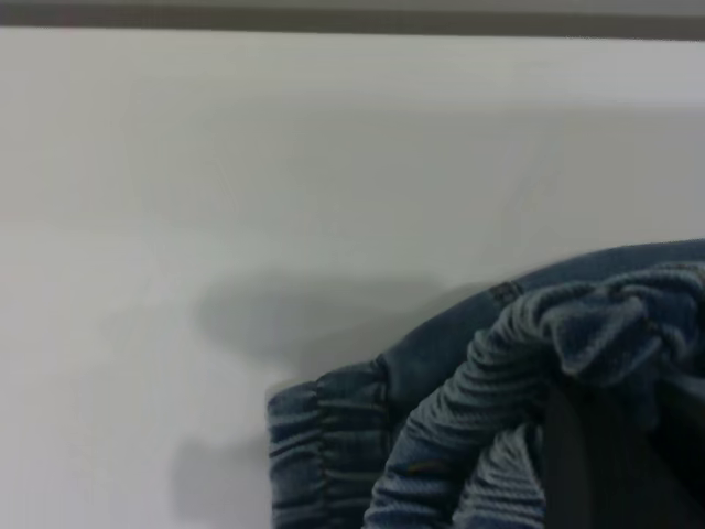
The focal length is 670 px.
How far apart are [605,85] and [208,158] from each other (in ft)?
0.565

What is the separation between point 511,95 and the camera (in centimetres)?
29.1

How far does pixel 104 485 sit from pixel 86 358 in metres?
0.046

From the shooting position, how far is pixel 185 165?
272 mm

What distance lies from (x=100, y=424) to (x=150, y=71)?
5.62 inches

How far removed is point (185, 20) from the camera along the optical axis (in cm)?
28.8

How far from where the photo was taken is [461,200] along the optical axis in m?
0.278

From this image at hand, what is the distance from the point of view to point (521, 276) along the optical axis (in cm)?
26.9

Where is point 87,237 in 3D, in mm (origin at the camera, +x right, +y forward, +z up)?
(-105, 263, 14)

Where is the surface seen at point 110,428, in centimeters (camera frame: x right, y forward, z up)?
(-9.0, 24.7, -5.6)

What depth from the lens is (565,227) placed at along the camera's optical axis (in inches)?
10.97

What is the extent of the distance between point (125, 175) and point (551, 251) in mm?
174

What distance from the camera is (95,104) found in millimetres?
275

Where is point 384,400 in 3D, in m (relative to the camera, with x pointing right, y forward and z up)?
(0.009, 0.229, -0.043)

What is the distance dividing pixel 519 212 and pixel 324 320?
92 millimetres

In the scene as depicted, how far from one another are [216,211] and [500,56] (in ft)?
0.457

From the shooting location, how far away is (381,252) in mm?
270

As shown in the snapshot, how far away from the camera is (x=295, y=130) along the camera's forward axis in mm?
280
